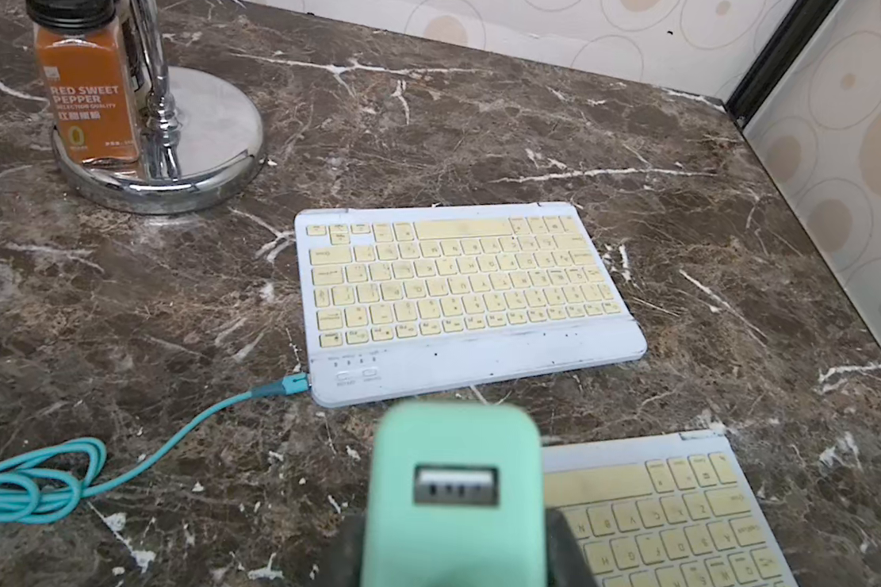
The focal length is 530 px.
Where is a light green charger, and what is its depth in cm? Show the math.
Position in the image: (453, 552)
Endpoints: (362, 558), (545, 558)
Apparent size = 545 - 362 = 183 px
Physical size ≈ 2.6 cm
Depth = focal length * physical size / apparent size = 530 * 2.6 / 183 = 7.5 cm
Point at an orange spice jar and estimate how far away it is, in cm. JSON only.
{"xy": [72, 10], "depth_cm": 29.2}
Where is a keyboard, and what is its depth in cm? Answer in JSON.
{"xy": [448, 297], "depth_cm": 38.4}
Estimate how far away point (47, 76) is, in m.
0.308
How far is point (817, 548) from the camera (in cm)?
33.6
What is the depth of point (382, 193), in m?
0.446
